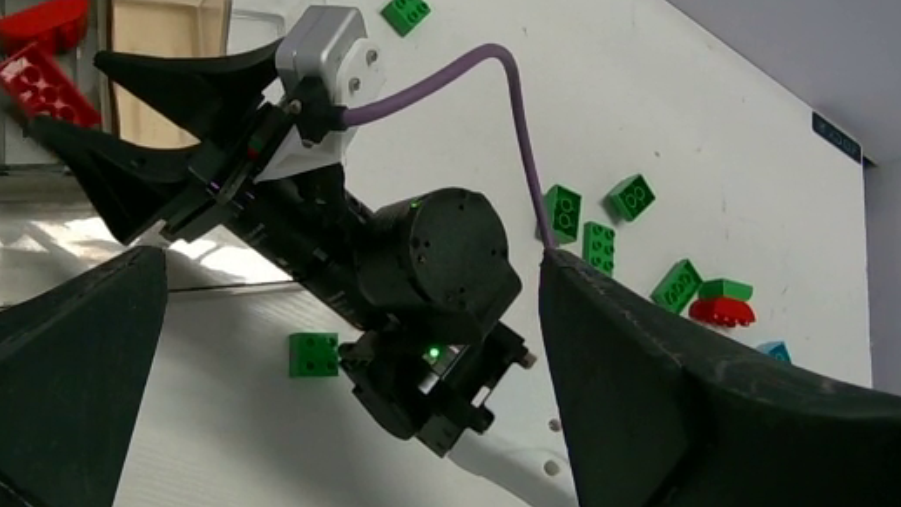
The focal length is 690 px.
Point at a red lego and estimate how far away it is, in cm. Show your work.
Pixel: (56, 23)
Edges: (0, 46), (88, 13)
Span in pixels = sqrt((88 - 0)^2 + (46 - 13)^2) = 94 px
Real span: about 6.1 cm
Distance = focal length * real span / span in pixels = 690 * 6.1 / 94 = 44.8 cm
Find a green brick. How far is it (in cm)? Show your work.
Pixel: (311, 349)
Edges: (313, 333), (313, 377)
Span in pixels = 377 - 333 = 44 px
Real span: about 3.1 cm
Distance = focal length * real span / span in pixels = 690 * 3.1 / 44 = 48.6 cm
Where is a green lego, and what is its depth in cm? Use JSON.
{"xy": [408, 9], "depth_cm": 62.2}
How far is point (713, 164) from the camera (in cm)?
79.5
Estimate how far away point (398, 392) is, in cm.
36.7
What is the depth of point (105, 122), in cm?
48.0
